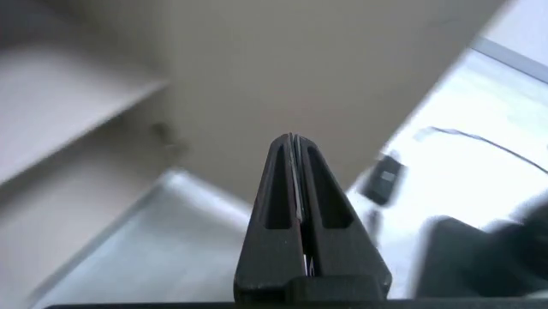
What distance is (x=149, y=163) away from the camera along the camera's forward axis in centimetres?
69.1

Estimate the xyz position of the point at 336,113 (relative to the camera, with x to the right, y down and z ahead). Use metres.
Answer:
(0.087, -0.062, 0.390)

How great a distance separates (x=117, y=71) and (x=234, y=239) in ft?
1.633

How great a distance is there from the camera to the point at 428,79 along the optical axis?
297mm

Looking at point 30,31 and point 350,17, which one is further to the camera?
point 30,31

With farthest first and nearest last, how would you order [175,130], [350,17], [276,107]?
[175,130] > [276,107] > [350,17]

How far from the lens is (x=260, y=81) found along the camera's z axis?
1.347 feet

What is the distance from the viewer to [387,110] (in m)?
0.347

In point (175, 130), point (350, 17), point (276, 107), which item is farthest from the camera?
point (175, 130)

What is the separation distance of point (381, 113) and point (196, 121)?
343 mm

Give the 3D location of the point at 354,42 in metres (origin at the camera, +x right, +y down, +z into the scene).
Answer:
(0.092, -0.131, 0.314)

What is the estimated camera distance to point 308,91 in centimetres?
38.5

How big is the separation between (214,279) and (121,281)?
21.5 centimetres

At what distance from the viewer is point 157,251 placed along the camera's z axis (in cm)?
69.3

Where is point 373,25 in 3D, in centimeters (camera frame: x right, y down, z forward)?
(10.6, -14.0, 29.3)

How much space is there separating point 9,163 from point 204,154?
320mm

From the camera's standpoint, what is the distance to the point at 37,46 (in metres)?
0.467

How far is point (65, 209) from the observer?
582 mm

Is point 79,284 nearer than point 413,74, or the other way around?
point 413,74

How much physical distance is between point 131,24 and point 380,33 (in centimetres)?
39.7

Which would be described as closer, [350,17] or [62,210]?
[350,17]

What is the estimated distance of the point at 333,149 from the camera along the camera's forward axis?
43.6 cm
